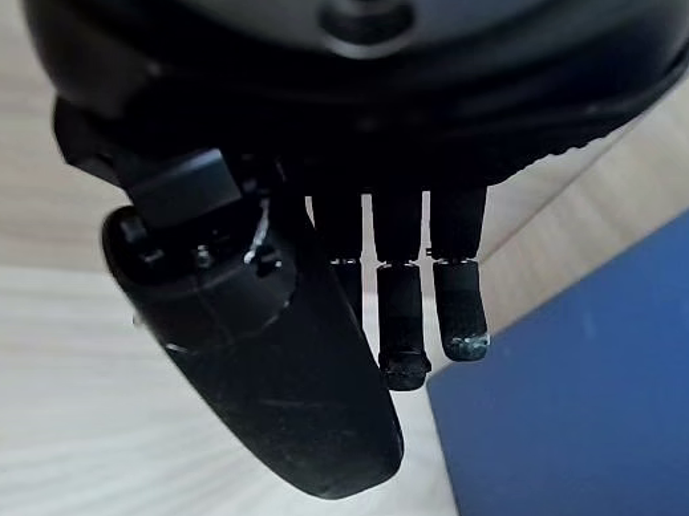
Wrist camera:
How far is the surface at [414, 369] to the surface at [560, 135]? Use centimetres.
Roughly 10.1 centimetres
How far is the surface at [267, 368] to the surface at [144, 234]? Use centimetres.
Roughly 2.9 centimetres
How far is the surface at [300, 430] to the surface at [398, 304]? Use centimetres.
Roughly 8.1 centimetres
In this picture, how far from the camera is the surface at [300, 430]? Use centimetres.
Roughly 8.1 centimetres
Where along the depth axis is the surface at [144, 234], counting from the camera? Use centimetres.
Roughly 6.1 centimetres
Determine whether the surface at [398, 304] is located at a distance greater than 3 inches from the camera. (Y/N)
Y
